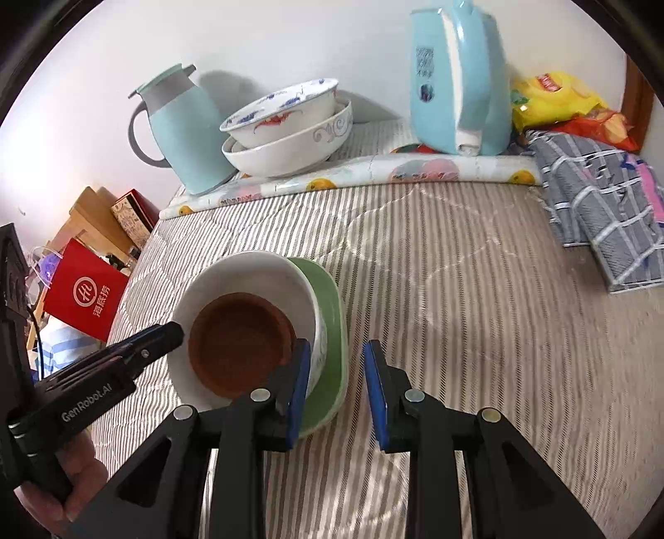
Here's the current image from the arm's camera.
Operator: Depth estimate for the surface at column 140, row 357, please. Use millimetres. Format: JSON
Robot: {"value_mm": 112}
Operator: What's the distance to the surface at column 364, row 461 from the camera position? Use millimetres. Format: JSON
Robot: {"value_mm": 153}
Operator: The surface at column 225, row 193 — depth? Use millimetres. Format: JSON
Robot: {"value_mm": 335}
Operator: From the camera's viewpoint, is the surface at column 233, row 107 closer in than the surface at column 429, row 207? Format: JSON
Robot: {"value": false}
